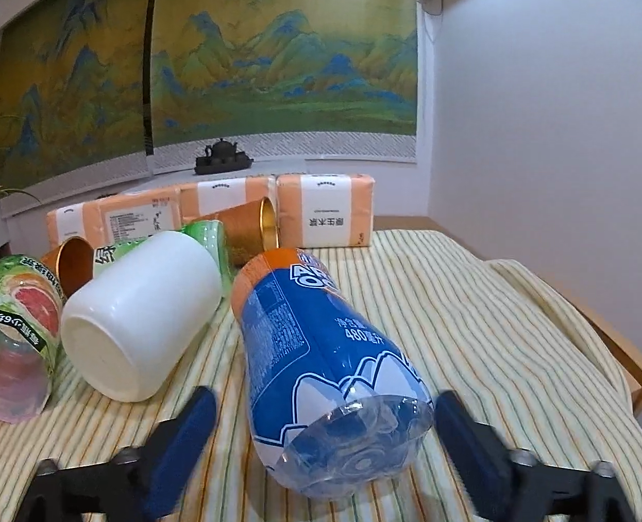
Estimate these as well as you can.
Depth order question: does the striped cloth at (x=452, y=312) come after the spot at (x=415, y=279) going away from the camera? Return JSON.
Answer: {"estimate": false}
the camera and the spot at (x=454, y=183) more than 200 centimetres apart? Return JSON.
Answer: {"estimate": false}
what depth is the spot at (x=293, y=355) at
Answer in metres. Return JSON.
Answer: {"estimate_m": 0.101}
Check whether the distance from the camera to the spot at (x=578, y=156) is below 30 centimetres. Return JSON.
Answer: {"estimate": false}
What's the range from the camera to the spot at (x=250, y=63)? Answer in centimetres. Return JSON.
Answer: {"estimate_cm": 145.1}
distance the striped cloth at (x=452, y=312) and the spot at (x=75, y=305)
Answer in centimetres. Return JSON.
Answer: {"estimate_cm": 26.1}
